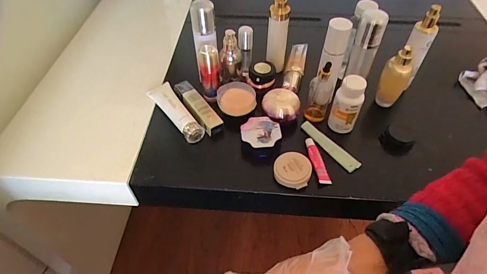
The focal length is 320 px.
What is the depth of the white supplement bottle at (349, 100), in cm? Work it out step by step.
Edge pixels: (357, 75), (337, 133)
True size ≈ 11.3 cm
Size in pixels = √((357 - 337)² + (133 - 75)²) = 61 px
Distance from the camera = focal length × true size / size in pixels = 320 × 11.3 / 61 = 59.3 cm
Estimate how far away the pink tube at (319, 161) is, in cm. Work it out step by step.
Edge pixels: (307, 138), (326, 184)
True size ≈ 9.0 cm
Size in pixels = √((326 - 307)² + (184 - 138)²) = 50 px
Distance from the camera = focal length × true size / size in pixels = 320 × 9.0 / 50 = 57.6 cm
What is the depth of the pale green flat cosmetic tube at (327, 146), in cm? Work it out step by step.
Edge pixels: (301, 124), (357, 169)
True size ≈ 13.4 cm
Size in pixels = √((357 - 301)² + (169 - 124)²) = 72 px
Distance from the camera = focal length × true size / size in pixels = 320 × 13.4 / 72 = 59.6 cm
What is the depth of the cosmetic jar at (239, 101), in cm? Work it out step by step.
Edge pixels: (216, 99), (256, 99)
True size ≈ 7.9 cm
Size in pixels = 256 - 216 = 40 px
Distance from the camera = focal length × true size / size in pixels = 320 × 7.9 / 40 = 63.2 cm
